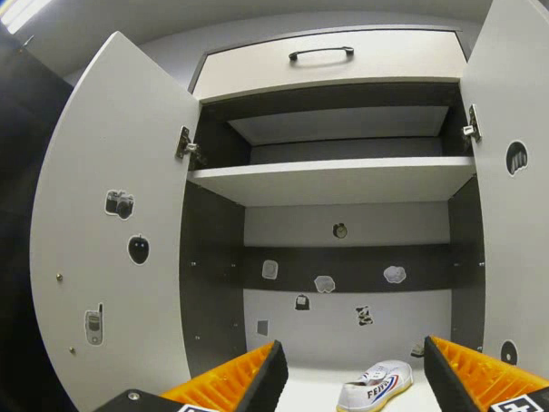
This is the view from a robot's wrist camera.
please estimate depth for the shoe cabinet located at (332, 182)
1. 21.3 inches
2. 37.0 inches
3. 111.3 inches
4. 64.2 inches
1
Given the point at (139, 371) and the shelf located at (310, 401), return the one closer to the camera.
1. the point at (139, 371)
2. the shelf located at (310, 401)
1
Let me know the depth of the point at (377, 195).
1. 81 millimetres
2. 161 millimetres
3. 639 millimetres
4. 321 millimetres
3
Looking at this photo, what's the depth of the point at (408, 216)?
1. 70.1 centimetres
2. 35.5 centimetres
1
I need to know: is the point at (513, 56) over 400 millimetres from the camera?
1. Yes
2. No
2
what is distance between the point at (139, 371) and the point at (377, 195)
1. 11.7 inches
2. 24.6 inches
2
